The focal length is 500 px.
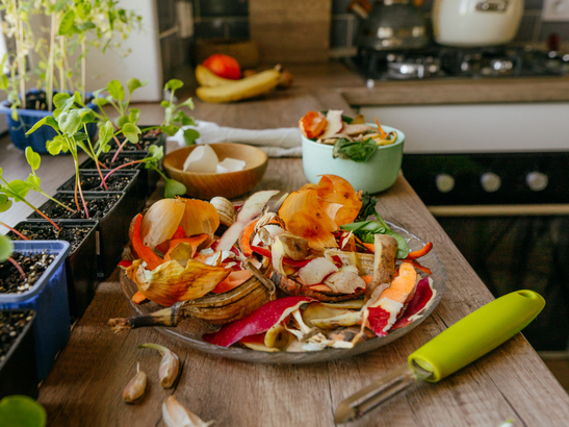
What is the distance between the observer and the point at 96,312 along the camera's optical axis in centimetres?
52

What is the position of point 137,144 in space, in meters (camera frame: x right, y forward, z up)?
(-0.25, 0.84, 0.12)

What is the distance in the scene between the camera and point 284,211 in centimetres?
58

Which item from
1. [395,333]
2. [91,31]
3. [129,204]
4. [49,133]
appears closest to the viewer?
[395,333]

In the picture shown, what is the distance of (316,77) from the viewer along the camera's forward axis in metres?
1.71

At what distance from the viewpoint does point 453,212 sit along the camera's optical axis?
150 centimetres

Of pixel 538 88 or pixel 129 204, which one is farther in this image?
pixel 538 88

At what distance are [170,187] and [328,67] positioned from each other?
135cm

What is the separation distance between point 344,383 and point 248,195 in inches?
17.6

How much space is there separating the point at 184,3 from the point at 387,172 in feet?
4.29

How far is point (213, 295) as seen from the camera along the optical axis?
469 mm

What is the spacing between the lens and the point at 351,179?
0.80 metres

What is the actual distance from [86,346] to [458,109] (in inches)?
51.8

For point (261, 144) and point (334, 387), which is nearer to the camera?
point (334, 387)

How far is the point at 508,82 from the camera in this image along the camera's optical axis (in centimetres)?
151

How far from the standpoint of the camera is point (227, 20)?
2095 mm

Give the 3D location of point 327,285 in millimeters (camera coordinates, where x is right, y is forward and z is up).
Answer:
(42, 499, -72)

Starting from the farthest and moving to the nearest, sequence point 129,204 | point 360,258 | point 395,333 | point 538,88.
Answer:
point 538,88 → point 129,204 → point 360,258 → point 395,333

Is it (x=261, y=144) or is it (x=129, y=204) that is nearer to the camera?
(x=129, y=204)

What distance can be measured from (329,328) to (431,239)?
28 centimetres

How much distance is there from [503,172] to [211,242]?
1.15 meters

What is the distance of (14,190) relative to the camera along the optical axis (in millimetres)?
465

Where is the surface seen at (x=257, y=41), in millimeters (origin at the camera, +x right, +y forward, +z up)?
(-111, 2026, 691)
